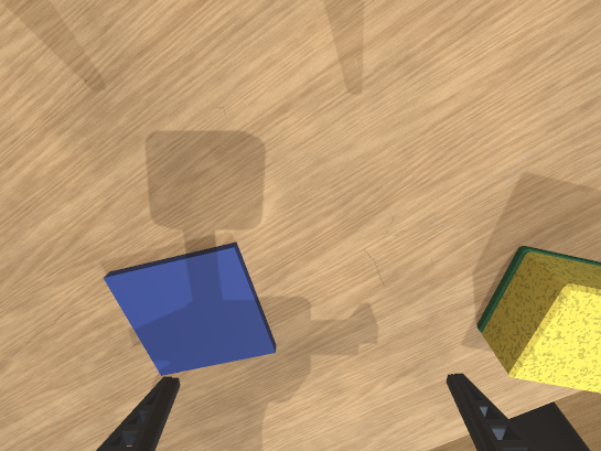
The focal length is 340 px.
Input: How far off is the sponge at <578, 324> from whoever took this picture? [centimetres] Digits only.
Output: 15.7
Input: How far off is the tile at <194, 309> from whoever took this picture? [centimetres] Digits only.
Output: 19.9
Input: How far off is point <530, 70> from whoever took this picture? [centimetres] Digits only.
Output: 14.7
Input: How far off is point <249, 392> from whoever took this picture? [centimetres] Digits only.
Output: 23.5
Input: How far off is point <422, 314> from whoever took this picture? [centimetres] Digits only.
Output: 20.5
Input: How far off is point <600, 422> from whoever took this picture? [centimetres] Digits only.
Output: 117.3
